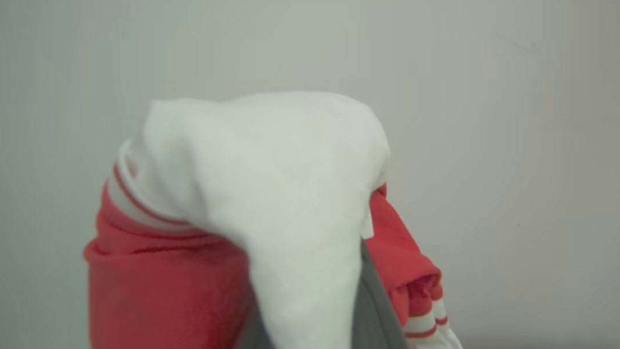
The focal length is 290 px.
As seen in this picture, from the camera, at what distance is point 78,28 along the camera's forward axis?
0.38 metres

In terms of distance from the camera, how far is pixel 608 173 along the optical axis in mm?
434

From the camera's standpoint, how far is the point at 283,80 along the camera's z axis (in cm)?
39.7

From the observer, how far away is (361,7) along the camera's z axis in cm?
38.2

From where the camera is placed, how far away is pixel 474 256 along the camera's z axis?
46.0cm

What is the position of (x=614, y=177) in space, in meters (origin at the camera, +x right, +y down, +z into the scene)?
(0.525, 0.002, 0.435)

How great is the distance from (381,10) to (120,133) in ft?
1.28

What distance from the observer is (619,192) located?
0.44m

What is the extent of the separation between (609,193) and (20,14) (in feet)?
3.03

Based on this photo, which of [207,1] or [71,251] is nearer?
[207,1]

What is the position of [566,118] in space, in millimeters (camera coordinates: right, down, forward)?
(403, -90, 416)

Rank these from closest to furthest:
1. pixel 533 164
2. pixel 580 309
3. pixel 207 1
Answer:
pixel 207 1, pixel 533 164, pixel 580 309

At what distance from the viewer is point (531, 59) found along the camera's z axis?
398 mm

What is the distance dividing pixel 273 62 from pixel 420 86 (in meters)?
0.21

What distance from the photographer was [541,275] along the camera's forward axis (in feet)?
1.55

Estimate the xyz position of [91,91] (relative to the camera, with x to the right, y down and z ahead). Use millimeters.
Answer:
(-288, -109, 392)

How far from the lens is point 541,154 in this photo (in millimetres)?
427

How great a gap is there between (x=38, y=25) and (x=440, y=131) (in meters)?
0.56

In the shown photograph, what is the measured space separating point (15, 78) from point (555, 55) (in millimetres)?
753

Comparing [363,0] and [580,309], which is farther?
[580,309]

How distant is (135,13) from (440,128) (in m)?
0.44

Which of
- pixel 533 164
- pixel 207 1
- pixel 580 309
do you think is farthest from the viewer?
pixel 580 309
